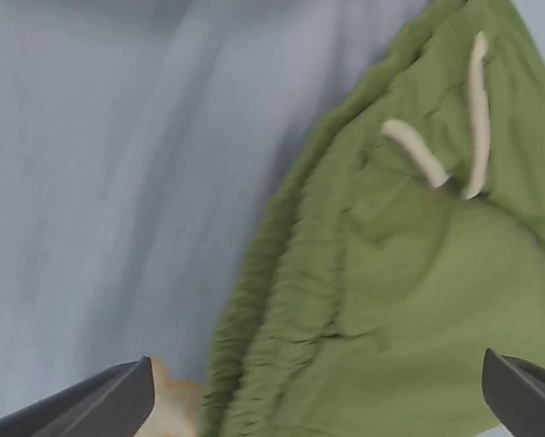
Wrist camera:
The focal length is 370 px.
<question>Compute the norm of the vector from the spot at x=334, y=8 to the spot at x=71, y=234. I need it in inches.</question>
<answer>6.0 inches</answer>
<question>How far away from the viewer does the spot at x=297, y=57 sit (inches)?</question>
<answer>6.0 inches</answer>
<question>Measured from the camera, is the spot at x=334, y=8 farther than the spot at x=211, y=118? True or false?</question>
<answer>True</answer>
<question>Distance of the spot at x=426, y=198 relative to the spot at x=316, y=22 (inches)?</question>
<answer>3.9 inches</answer>
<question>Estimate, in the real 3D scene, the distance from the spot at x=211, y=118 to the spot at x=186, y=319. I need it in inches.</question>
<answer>2.9 inches</answer>
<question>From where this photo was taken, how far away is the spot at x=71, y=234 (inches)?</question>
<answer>4.3 inches</answer>
